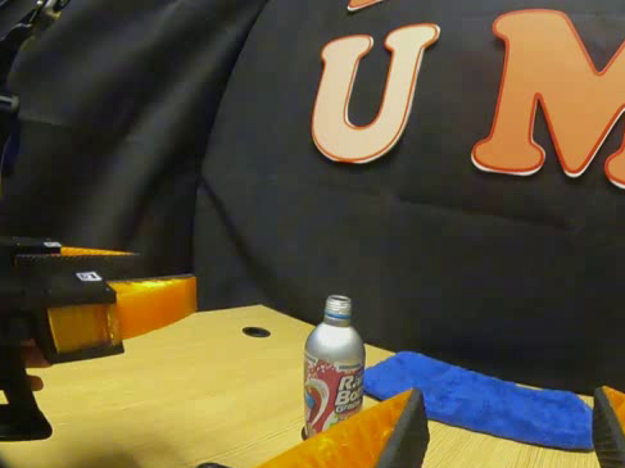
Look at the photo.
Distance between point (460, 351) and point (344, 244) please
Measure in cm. 32.0 cm
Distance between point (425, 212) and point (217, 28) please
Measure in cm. 93.2 cm
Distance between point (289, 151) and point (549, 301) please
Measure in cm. 68.8 cm
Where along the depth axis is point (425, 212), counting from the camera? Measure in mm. 674 mm
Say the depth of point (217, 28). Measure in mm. 1097 mm
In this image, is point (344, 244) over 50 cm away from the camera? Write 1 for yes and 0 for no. 1
